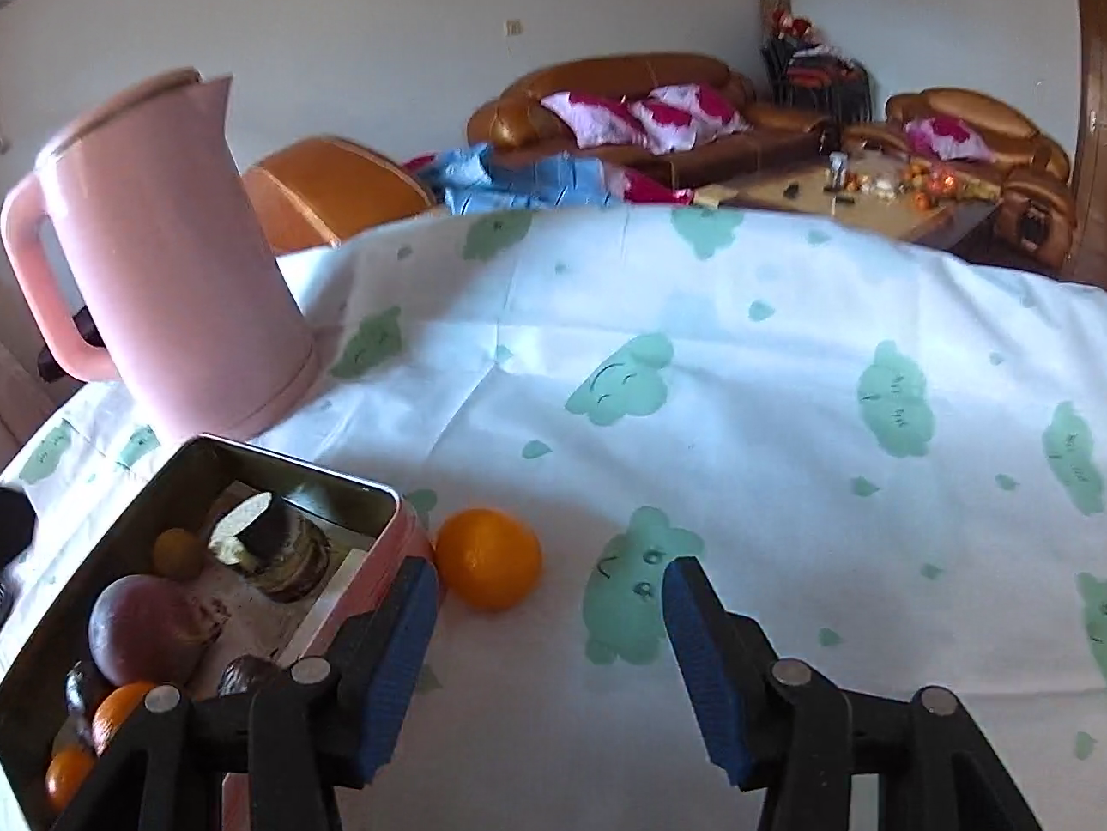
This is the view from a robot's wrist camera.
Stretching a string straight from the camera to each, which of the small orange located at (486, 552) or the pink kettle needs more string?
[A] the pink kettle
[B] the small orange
A
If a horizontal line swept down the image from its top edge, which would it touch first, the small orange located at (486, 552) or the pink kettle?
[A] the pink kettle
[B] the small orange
A
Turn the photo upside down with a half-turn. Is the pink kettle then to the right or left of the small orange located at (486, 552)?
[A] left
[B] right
B
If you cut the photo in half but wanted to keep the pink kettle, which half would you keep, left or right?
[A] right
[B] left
B
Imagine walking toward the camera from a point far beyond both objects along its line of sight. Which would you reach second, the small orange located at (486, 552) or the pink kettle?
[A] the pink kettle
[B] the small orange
B
